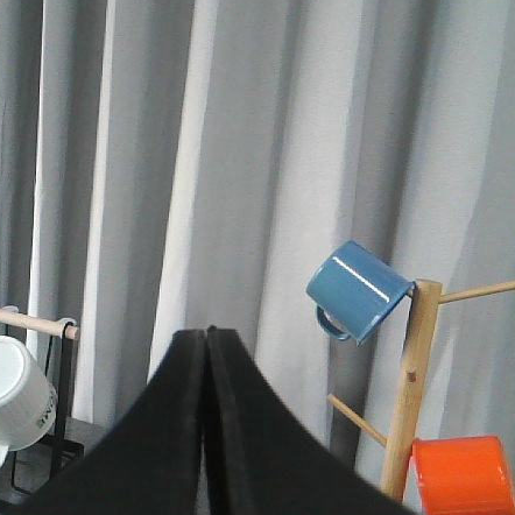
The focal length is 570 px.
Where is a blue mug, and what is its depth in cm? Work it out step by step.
Location: (358, 289)
Endpoints: (323, 263), (384, 319)
Size in the image = sqrt((384 - 323)^2 + (319 - 263)^2) = 83 px
Real size ≈ 7.0 cm
Depth = focal length * real size / size in the image = 570 * 7.0 / 83 = 48.1 cm
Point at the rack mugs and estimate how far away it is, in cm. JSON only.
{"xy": [4, 397], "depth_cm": 52.3}
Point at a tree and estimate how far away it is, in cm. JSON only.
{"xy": [413, 386], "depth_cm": 49.0}
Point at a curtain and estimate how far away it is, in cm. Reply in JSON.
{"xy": [184, 140], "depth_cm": 66.1}
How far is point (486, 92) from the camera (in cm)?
56.2
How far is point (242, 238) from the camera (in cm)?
70.8
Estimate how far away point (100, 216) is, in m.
0.71
